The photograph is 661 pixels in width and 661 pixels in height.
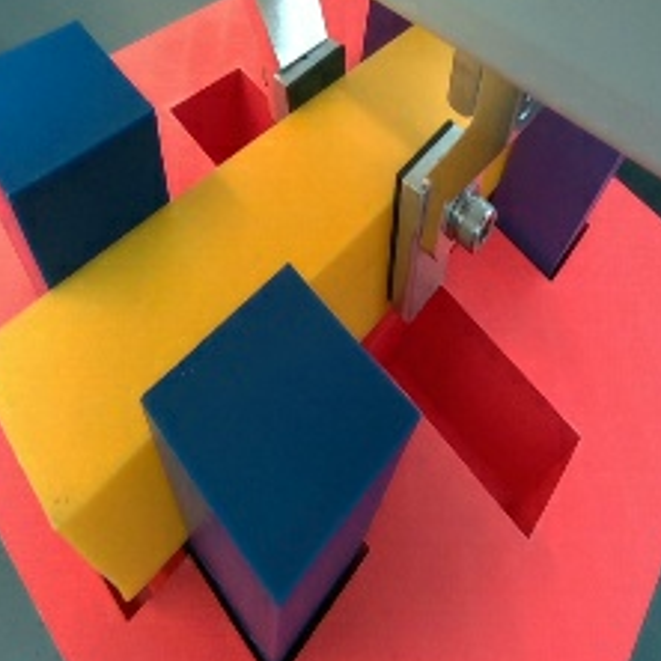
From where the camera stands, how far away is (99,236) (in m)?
0.097

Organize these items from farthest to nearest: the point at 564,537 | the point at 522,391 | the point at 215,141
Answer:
1. the point at 215,141
2. the point at 522,391
3. the point at 564,537

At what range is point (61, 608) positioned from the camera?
0.105m

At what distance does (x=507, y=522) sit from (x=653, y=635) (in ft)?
0.338

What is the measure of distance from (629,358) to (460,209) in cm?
9.3

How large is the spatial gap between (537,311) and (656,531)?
0.202ft

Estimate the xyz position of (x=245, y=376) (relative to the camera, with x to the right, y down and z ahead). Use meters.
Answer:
(-0.013, 0.005, 0.073)

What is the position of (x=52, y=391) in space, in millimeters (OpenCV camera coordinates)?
(-49, 8, 81)

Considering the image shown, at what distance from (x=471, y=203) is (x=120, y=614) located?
0.109 metres

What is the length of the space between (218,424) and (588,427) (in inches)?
4.93

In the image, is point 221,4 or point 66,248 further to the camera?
point 221,4

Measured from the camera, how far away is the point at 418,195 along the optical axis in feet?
0.347

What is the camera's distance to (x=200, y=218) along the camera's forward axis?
0.342 ft

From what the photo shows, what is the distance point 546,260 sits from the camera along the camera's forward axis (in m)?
0.167

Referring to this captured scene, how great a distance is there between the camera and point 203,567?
0.363 feet

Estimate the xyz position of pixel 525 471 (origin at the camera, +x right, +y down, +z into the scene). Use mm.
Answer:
(71, 39, 168)

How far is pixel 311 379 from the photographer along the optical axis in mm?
73

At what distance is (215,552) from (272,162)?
0.229 ft

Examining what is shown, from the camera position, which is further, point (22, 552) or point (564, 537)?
point (564, 537)

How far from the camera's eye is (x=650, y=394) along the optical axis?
15.4 cm

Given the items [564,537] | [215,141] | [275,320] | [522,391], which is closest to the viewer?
[275,320]

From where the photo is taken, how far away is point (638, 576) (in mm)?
128

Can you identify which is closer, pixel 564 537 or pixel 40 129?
pixel 40 129
